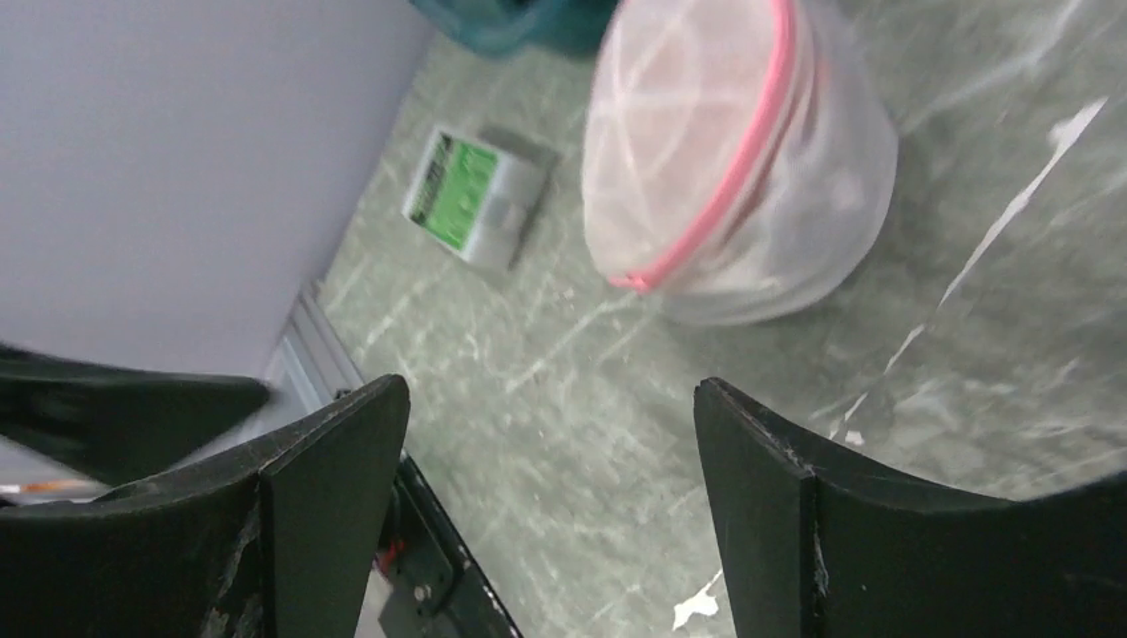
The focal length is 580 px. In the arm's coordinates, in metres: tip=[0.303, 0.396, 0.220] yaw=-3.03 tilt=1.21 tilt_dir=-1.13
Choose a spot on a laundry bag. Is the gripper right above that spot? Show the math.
Laundry bag: at (740, 138)
Going straight down, the gripper lands at: (813, 417)
Offset right in the image ≈ 0.019 m (measured parallel to the ground, though from here the point appears left of the landing spot)
Offset up in the image ≈ 0.104 m
Image right, in the arm's axes = (cos(yaw), sin(yaw)) = (cos(-3.03), sin(-3.03)) = (-0.994, -0.111)
Image up, in the arm's axes = (-sin(yaw), cos(yaw)) = (0.111, -0.994)
Move = offset right · image right + offset up · image up = 0.019 · (-0.994, -0.111) + 0.104 · (0.111, -0.994) = (-0.007, -0.105) m
New position = tip + move = (0.303, 0.396) + (-0.007, -0.105) = (0.296, 0.291) m
Distance to move = √((-0.007)² + (-0.105)²) = 0.105 m
Lined up (within 0.02 m)? 0.105 ≥ 0.02, so no
